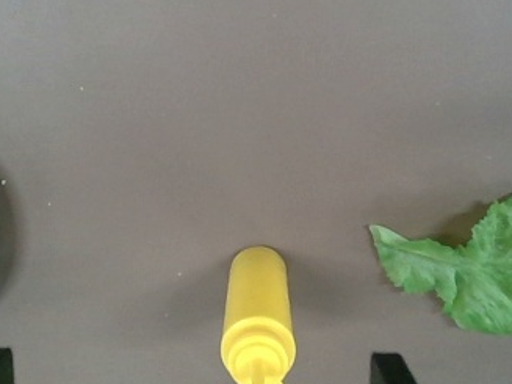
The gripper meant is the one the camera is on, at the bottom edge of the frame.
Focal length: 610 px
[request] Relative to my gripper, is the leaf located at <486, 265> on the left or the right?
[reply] right
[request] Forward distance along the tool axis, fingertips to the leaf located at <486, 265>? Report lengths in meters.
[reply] 0.323 meters
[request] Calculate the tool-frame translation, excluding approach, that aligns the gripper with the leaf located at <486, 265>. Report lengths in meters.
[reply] 0.218 meters to the right and 0.077 meters down
